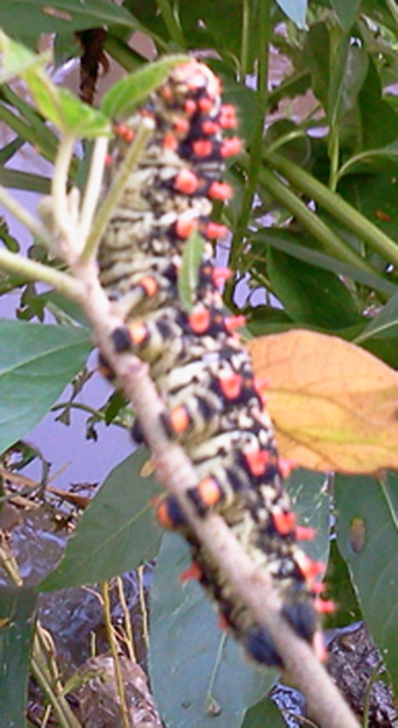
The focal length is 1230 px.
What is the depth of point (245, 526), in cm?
13.2
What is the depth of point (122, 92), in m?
0.109
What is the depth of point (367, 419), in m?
0.144
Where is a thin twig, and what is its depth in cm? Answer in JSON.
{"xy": [116, 190], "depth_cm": 10.9}
